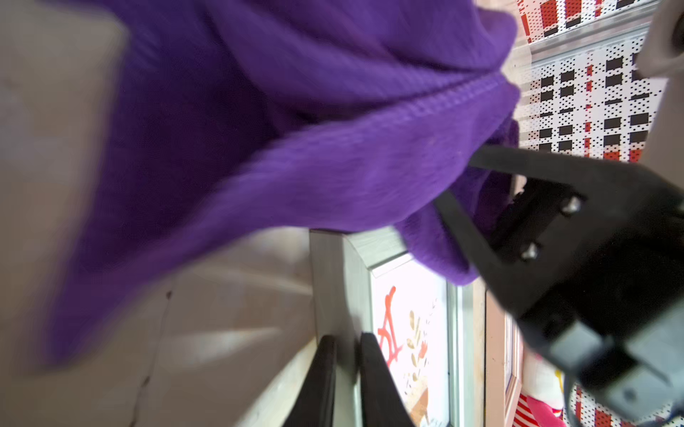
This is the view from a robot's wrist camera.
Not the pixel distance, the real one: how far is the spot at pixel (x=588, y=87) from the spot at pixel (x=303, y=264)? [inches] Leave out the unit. 28.9
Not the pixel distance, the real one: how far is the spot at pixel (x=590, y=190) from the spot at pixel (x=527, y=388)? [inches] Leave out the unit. 17.8
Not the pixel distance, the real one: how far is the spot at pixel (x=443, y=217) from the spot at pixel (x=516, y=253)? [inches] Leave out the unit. 1.4
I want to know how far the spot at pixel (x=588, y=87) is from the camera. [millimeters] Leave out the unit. 512
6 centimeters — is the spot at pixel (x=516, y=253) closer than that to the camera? no
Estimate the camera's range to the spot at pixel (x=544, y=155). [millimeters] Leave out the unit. 98
